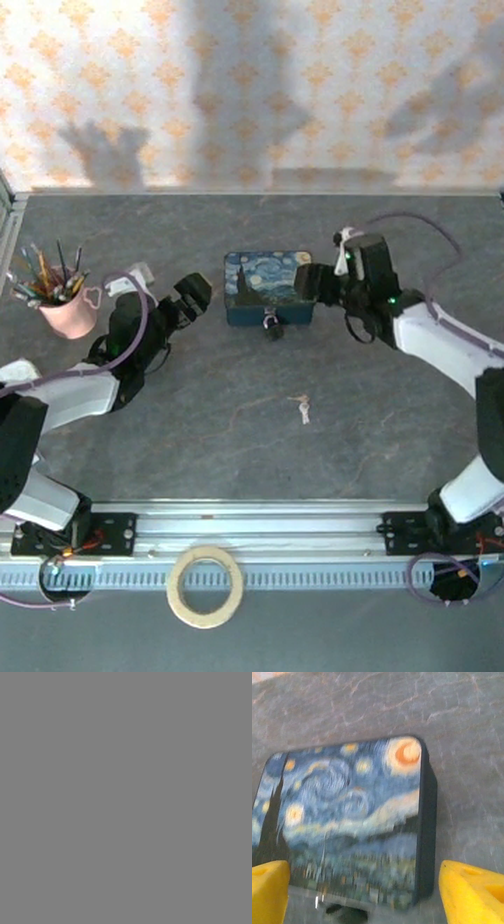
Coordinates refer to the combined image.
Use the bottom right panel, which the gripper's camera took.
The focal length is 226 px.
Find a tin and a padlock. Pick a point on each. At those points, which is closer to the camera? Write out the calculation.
Tin: pixel (345, 817), depth ≈ 17.8 cm
Padlock: pixel (347, 916), depth ≈ 19.9 cm
Compare the depths: 17.8 < 19.9
Closer: tin
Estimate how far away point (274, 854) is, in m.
0.195
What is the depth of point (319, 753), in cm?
21.5
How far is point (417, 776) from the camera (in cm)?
16.4
